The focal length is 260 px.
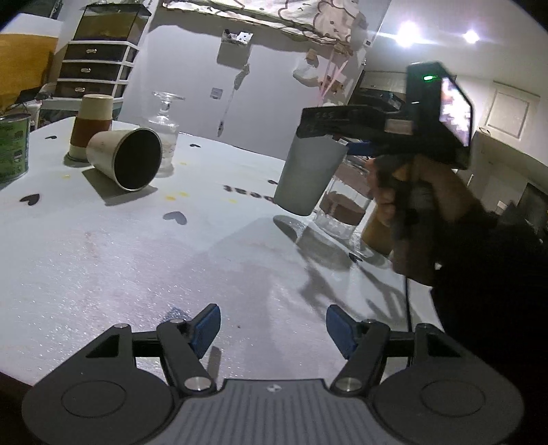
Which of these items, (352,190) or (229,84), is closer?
(352,190)

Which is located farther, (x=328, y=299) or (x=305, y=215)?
(x=305, y=215)

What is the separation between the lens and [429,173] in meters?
0.193

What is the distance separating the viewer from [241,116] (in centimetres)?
115.0

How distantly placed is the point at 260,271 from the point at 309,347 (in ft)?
0.304

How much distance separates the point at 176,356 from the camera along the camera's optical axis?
7.4 cm

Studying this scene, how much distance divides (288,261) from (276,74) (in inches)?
45.69

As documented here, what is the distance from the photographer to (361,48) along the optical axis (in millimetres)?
990

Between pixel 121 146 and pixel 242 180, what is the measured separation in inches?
9.26

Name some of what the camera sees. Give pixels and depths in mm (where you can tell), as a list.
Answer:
- inverted glass [164,130]
- grey cup [308,175]: 332 mm
- paper cup [91,127]: 282 mm
- glass bowl [343,212]

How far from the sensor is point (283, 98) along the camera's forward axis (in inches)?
44.36

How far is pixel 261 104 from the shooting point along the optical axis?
1132 mm

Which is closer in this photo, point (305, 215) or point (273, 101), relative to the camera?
point (305, 215)

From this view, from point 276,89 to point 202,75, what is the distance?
374 millimetres

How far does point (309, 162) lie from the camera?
32.1 cm

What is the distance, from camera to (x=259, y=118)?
1.173 metres

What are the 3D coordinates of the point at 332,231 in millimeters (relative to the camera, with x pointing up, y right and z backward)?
(29, 94, -395)

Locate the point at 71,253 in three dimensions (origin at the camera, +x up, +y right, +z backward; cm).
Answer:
(-0.3, -17.2, -16.8)
